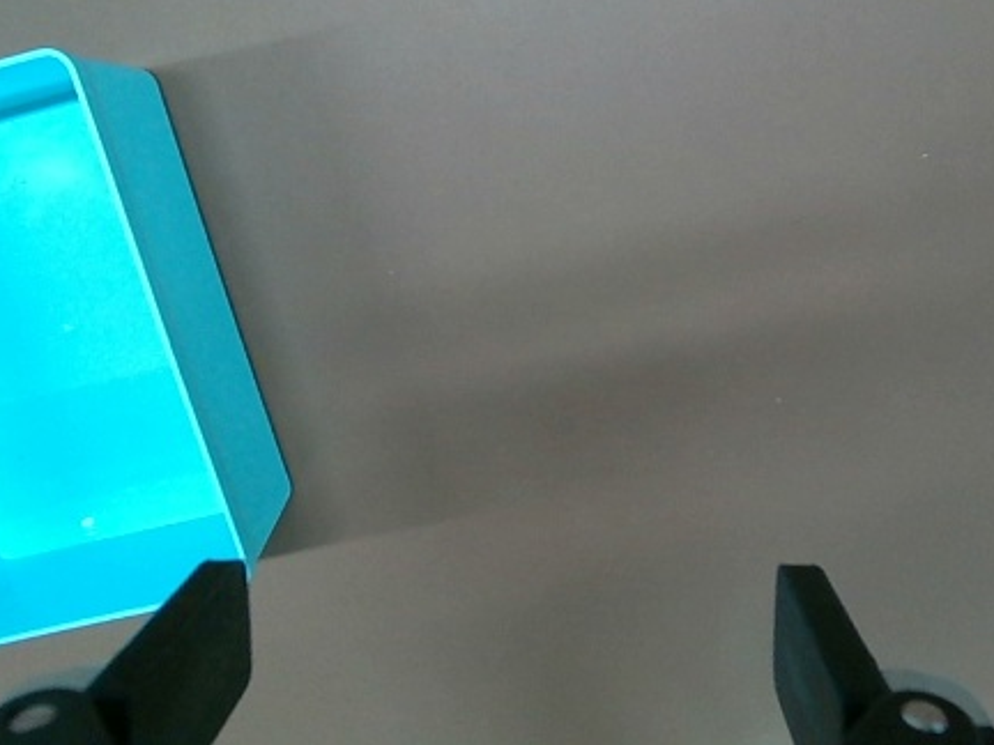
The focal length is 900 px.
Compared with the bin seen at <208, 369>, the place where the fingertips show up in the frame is lower.
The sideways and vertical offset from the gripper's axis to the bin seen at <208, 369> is 206 millimetres left and 44 millimetres down.
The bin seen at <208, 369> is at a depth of 526 millimetres.
